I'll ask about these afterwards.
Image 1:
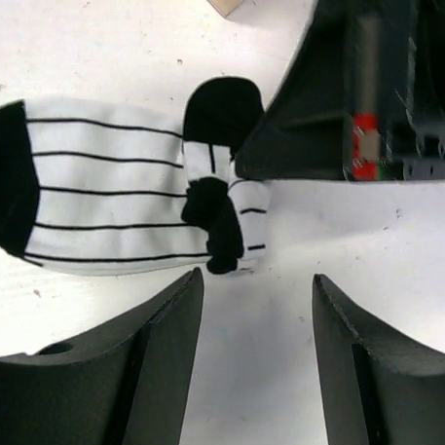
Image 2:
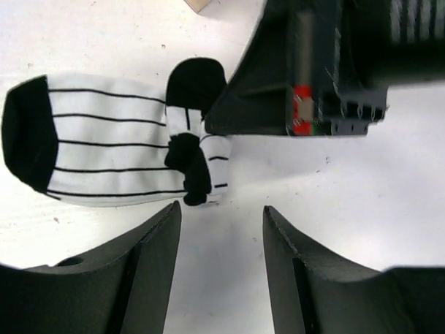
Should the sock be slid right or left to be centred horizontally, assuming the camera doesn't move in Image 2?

right

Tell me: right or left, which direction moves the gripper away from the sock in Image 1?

right

